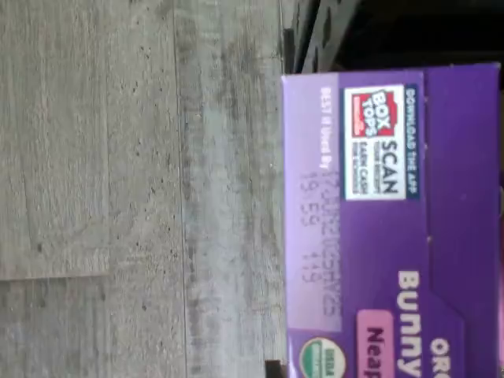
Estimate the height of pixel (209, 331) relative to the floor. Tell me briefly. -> Its height is 0 cm.
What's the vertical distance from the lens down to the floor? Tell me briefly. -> It's 37 cm up.
